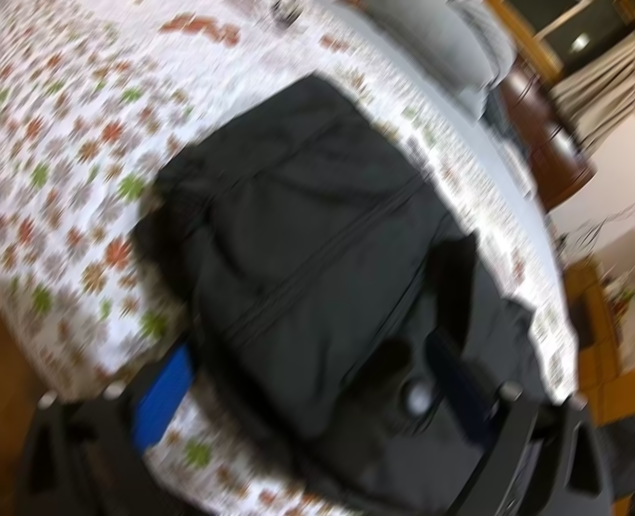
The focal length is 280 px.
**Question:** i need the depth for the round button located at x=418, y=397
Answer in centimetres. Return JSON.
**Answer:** {"value_cm": 10.8}

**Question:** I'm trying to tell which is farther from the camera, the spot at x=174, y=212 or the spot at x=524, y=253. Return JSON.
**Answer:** {"value": "spot at x=524, y=253"}

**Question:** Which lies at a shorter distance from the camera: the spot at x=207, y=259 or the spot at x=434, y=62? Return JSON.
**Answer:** {"value": "spot at x=207, y=259"}

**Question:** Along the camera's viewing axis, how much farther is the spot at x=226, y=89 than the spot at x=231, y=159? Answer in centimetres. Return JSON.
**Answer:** {"value_cm": 6.1}

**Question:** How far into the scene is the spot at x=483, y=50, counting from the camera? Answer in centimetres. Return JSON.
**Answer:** {"value_cm": 69.0}

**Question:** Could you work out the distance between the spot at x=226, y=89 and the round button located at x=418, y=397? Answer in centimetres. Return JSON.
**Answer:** {"value_cm": 21.7}

